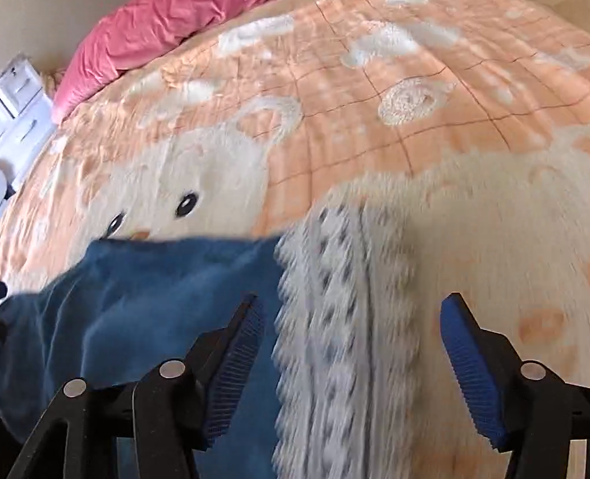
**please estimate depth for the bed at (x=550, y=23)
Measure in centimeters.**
approximately 26.1 centimeters

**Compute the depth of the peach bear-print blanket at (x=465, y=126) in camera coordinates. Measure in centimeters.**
approximately 23.1 centimeters

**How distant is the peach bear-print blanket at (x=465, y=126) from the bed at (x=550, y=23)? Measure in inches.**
approximately 8.8 inches

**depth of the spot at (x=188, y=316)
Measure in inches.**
approximately 9.1 inches

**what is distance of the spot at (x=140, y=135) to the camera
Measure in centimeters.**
approximately 48.5 centimeters

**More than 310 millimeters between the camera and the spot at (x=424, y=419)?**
no

